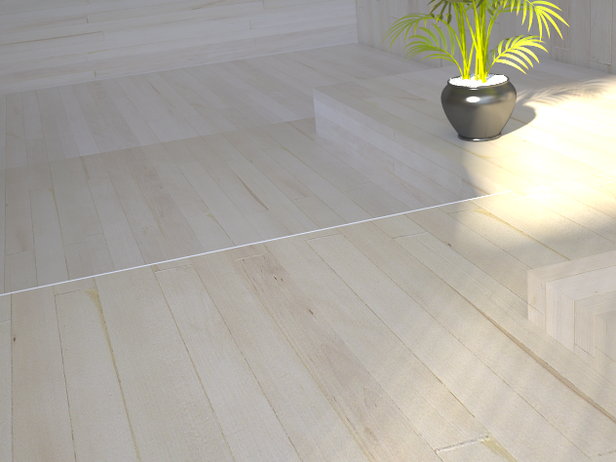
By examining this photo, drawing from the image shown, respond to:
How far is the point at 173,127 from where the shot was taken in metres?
5.31

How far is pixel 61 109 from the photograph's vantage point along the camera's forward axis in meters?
6.11

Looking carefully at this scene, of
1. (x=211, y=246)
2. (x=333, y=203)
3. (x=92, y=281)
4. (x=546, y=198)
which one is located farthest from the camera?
(x=333, y=203)

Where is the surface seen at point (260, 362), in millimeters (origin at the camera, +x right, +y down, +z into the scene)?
(-109, 298, 1987)

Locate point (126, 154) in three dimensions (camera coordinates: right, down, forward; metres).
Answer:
(-1.02, -0.43, 4.80)

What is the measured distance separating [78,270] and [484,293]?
67.0 inches

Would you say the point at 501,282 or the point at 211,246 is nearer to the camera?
the point at 501,282

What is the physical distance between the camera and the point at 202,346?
208 centimetres

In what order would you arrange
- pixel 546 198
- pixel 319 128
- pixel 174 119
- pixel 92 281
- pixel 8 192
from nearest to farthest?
pixel 92 281 < pixel 546 198 < pixel 8 192 < pixel 319 128 < pixel 174 119

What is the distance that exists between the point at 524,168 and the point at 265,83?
3502 mm

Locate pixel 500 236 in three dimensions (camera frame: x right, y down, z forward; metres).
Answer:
(0.56, 0.01, 2.56)

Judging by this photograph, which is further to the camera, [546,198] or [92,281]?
[546,198]

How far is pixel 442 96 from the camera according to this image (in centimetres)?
349

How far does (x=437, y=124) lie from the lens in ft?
12.5

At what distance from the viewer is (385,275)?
237cm

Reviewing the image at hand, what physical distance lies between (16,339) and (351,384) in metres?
0.90

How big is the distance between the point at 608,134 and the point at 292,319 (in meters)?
1.86

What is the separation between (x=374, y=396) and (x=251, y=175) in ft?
8.24

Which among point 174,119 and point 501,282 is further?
point 174,119

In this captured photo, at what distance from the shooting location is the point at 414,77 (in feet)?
15.7

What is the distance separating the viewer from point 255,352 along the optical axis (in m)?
2.03

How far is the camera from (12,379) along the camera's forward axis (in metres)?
2.01

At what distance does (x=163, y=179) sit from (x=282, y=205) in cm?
81
